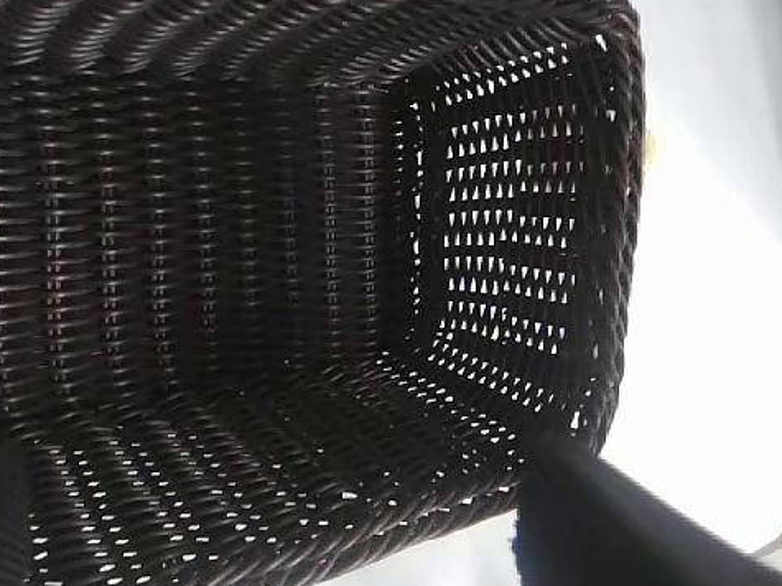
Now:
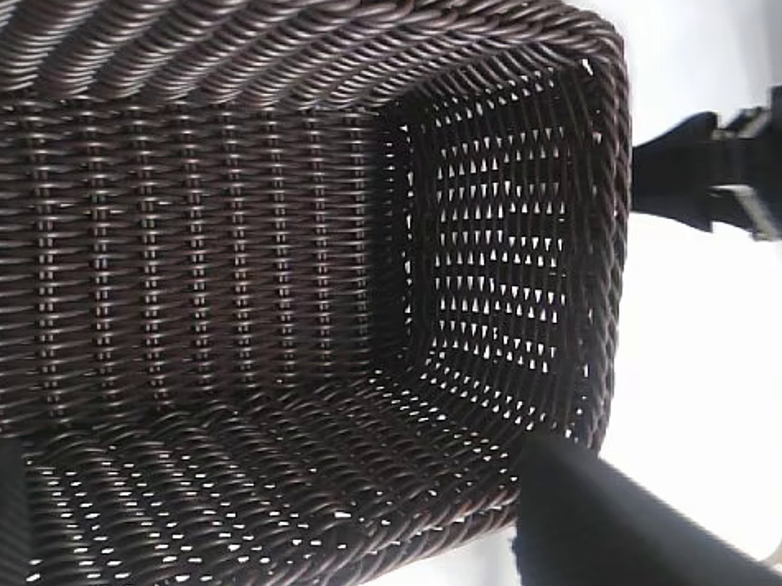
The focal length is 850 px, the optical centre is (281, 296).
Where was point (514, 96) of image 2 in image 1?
[526, 73]
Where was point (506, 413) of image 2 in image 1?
[514, 395]
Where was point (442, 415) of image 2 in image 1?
[449, 397]
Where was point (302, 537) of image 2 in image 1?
[309, 517]
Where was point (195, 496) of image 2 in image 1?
[202, 476]
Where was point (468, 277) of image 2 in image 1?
[477, 257]
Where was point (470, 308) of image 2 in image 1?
[478, 289]
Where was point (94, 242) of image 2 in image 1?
[101, 220]
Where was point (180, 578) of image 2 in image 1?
[187, 557]
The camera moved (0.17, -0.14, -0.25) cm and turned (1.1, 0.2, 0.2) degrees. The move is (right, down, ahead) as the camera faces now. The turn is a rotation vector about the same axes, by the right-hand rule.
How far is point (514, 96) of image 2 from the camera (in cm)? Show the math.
Match in image 1: (526, 73)
Lens distortion: small
With the camera's turn undone = (526, 73) rotated by (-1.1, -0.2, -0.2) degrees = (521, 90)
Shift in x = 521 - 514 = 7 px, too small to triangulate
Estimated depth ~ 33.2 cm
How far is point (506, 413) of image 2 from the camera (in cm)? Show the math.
Match in image 1: (514, 395)
Lens distortion: small
With the camera's turn undone = (514, 395) rotated by (-1.1, -0.2, -0.2) degrees = (512, 411)
Shift in x = 512 - 506 = 6 px, too small to triangulate
Estimated depth ~ 34.7 cm
